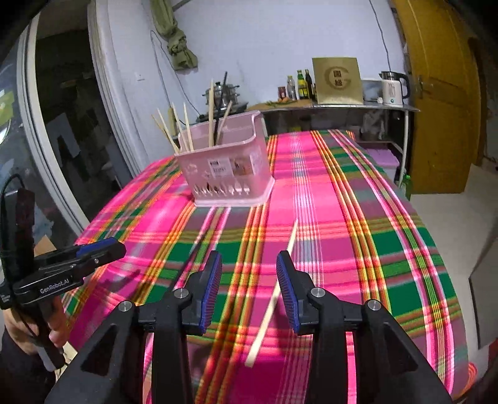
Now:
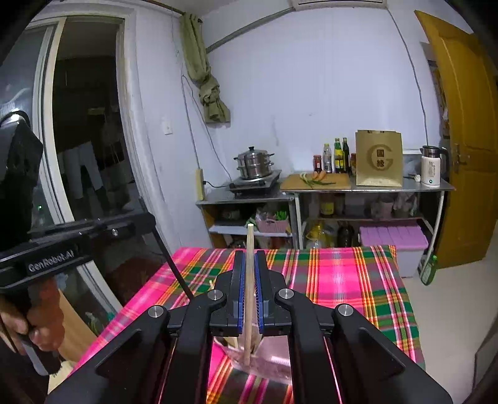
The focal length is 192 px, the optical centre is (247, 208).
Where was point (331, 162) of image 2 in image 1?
[295, 91]
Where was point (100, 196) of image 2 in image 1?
[77, 164]
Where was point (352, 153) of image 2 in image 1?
[314, 82]
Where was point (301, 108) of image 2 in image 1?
[264, 47]
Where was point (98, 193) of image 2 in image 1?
[75, 161]
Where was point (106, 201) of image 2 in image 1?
[84, 169]
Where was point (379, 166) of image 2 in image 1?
[337, 85]
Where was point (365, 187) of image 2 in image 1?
[326, 104]
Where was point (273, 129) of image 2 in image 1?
[238, 67]
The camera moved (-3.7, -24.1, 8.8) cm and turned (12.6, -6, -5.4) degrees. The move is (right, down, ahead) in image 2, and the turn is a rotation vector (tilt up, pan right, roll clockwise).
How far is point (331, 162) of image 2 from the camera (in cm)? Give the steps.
Same point in image 1: (295, 91)
Lens distortion: too large to triangulate
Depth by eye ≈ 135.6 cm
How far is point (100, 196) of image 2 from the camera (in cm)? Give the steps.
Same point in image 1: (77, 164)
Lens distortion: too large to triangulate
Depth by eye ≈ 228.2 cm
